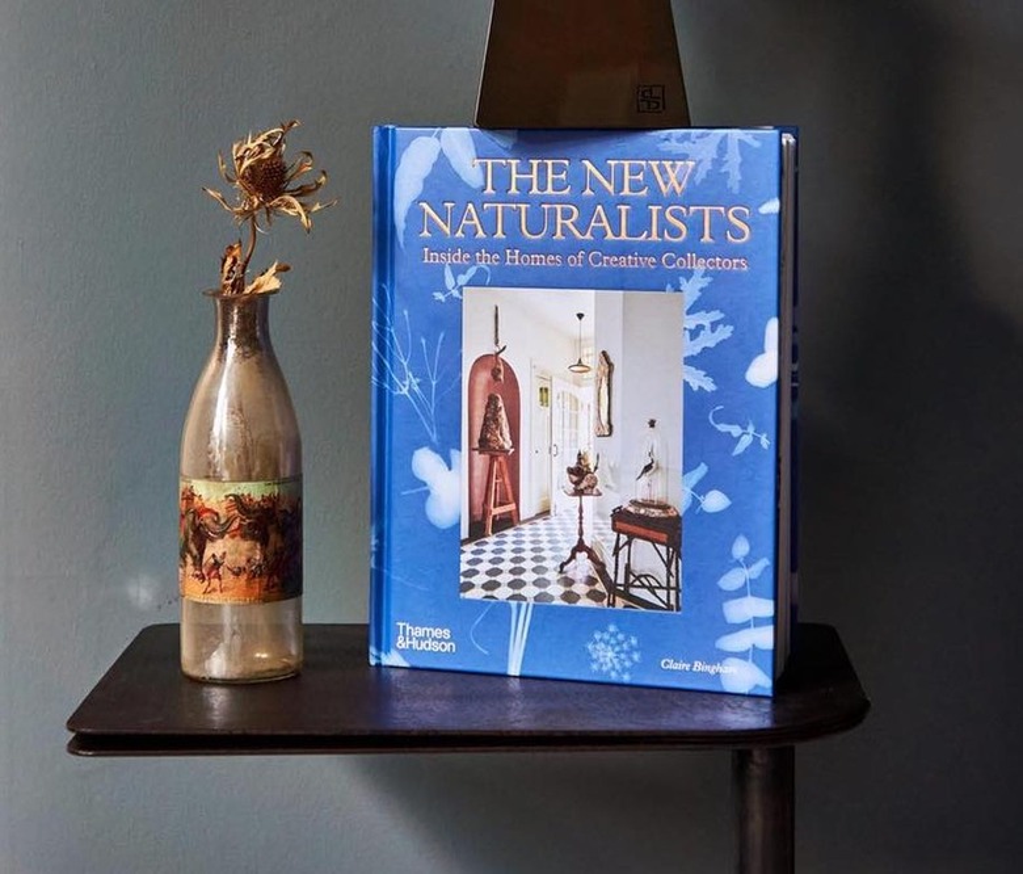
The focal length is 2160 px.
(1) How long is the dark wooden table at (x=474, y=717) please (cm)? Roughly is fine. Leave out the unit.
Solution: 35
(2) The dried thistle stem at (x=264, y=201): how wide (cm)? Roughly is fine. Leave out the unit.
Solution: 6
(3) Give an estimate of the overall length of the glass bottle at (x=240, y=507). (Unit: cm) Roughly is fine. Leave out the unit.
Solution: 18
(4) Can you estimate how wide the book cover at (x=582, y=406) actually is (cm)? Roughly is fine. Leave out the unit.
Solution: 20
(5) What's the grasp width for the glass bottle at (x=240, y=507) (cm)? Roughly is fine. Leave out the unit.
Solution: 6
